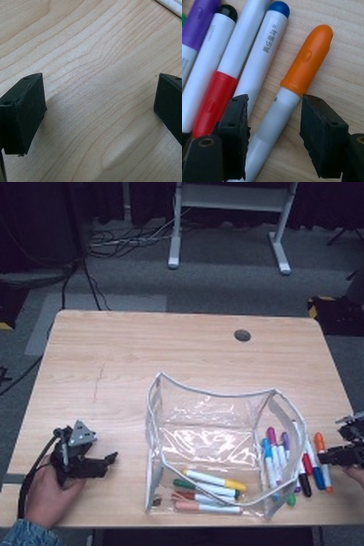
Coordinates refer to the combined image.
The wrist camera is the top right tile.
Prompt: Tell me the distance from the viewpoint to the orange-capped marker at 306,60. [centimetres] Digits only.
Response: 11.9

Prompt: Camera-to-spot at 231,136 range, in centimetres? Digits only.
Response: 6.7

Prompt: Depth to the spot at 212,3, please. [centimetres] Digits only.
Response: 12.6

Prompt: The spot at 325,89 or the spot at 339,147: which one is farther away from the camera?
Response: spot at 325,89

